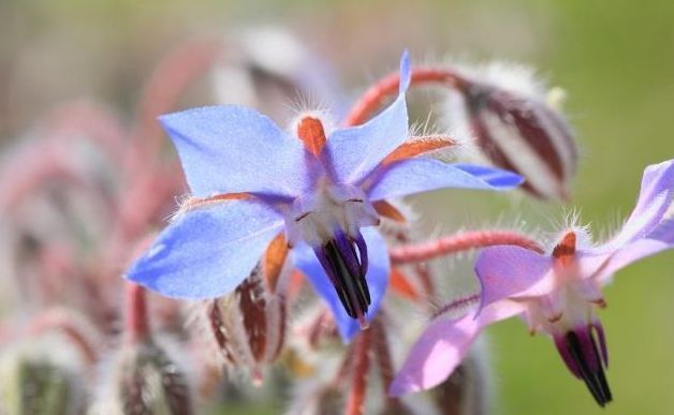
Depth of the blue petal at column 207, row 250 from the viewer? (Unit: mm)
115 millimeters, roughly.
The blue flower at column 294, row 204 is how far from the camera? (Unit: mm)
It's 120 millimeters away.
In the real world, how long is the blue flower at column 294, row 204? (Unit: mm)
About 24 millimeters.
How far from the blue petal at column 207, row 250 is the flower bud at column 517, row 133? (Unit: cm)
I'd say 3.2 centimeters.
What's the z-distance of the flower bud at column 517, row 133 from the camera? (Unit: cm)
Its depth is about 13.8 centimeters.
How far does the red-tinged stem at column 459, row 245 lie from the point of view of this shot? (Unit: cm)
It's about 12.7 centimeters away.
